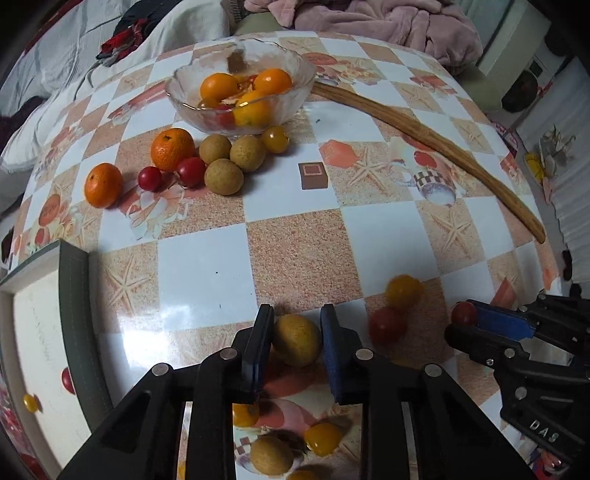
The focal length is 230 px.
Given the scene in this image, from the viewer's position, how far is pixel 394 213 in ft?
0.519

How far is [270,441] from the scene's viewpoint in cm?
9.5

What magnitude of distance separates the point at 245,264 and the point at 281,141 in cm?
9.1

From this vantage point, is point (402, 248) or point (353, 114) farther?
point (353, 114)

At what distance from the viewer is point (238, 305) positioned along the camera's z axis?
0.431ft

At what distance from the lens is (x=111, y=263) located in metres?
0.131

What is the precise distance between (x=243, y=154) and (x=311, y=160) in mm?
54

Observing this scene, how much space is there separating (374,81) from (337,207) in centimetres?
20.6

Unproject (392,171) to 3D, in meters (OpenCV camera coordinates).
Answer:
(0.079, -0.067, 0.170)

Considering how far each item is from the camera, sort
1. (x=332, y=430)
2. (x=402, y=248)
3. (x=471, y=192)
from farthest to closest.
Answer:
(x=471, y=192) → (x=402, y=248) → (x=332, y=430)

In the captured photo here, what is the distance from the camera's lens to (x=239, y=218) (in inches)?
5.84

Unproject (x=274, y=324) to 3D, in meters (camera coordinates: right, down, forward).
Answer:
(-0.012, 0.037, 0.111)

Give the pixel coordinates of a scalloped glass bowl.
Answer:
(295, 63)

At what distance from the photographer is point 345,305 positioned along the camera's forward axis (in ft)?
0.446

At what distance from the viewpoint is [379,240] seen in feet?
0.493

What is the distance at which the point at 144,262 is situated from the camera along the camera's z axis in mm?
134

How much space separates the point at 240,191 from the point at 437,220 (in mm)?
156

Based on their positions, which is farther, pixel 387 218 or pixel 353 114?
pixel 353 114
